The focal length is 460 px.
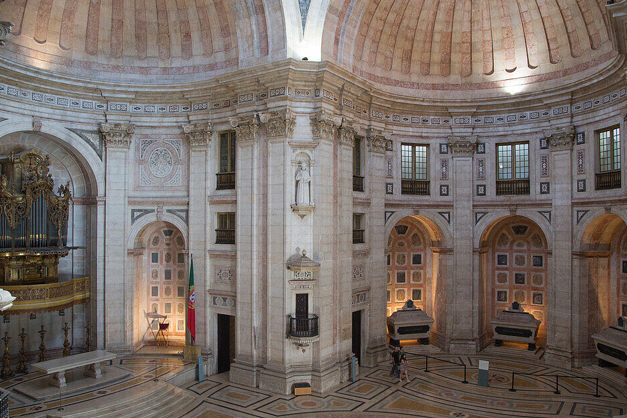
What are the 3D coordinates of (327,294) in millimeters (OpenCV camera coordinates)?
(576, 3607, 19315)

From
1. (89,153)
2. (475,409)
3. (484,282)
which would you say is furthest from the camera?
(484,282)

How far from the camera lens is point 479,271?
24.6 meters

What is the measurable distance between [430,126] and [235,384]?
16.2 meters

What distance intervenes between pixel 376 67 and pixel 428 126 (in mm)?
4246

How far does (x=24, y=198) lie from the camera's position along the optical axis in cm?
1899

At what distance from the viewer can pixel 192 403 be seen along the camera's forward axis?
17603mm

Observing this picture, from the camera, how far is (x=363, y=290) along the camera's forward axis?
22.1 metres

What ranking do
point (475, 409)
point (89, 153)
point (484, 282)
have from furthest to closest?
1. point (484, 282)
2. point (89, 153)
3. point (475, 409)

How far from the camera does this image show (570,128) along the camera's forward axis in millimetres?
22204

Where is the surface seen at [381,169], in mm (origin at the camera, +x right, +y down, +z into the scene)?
(3434, -2009, 23365)

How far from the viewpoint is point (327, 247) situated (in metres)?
19.5

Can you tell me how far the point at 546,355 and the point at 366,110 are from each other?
49.3 feet

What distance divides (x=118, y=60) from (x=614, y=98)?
22.9 metres

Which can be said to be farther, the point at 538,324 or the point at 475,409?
the point at 538,324

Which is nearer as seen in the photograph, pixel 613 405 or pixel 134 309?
pixel 613 405

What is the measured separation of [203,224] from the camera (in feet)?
71.2

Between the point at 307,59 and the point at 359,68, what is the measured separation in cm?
447

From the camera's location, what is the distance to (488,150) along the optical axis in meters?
24.7

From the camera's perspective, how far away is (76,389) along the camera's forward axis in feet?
56.3

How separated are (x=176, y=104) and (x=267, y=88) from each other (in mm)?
5573

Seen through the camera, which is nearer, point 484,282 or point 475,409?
point 475,409

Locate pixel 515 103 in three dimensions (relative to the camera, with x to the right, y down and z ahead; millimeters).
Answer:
(10384, -5419, 23663)
